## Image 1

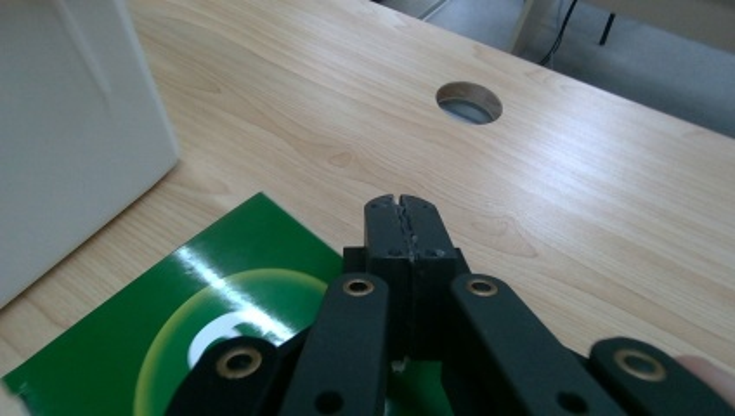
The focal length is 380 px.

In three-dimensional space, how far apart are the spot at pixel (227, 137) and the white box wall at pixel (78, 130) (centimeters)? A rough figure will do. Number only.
9

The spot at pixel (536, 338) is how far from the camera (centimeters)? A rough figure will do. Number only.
6

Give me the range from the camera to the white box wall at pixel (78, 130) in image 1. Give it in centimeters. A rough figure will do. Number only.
15

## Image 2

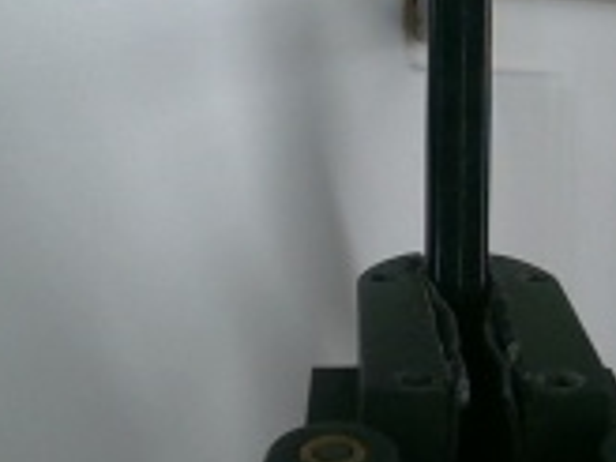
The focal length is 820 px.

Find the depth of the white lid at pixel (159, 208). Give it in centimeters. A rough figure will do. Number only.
21

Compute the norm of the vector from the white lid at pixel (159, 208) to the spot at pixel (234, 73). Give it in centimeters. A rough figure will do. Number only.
4

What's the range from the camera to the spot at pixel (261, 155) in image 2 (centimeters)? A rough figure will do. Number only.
22

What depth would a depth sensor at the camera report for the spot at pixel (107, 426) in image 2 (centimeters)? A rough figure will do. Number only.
22

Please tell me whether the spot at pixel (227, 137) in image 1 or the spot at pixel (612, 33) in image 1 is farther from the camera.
spot at pixel (612, 33) in image 1

